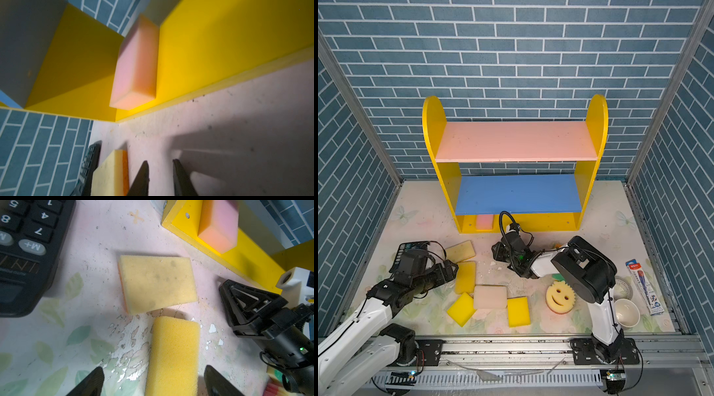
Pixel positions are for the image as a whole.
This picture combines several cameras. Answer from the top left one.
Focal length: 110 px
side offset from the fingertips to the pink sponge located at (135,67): 2.2 cm to the left
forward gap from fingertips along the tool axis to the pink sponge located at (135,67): 5.3 cm
